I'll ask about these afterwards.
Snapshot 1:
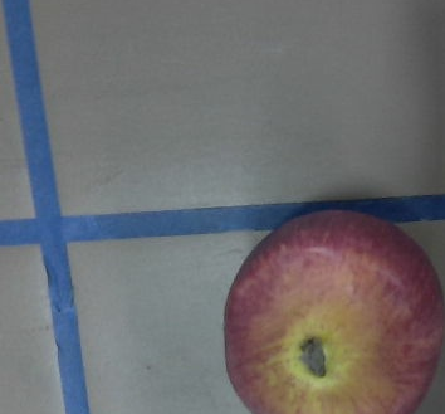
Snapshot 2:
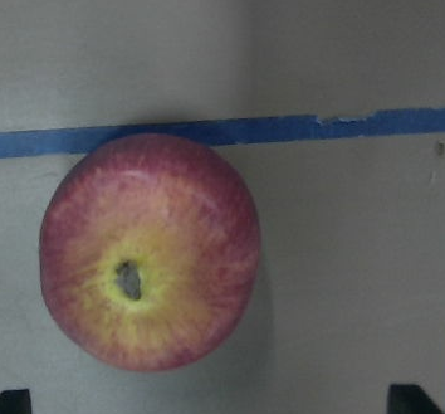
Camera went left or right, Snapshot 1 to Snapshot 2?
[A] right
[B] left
[A]
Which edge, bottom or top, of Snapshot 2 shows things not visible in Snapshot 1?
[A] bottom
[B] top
[A]
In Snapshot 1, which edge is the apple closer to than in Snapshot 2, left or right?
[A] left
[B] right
[B]
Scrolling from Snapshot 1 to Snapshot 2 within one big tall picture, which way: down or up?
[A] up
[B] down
[B]
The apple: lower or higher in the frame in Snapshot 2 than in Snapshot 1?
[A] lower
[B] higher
[B]
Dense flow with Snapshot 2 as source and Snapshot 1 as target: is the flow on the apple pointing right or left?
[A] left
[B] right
[B]
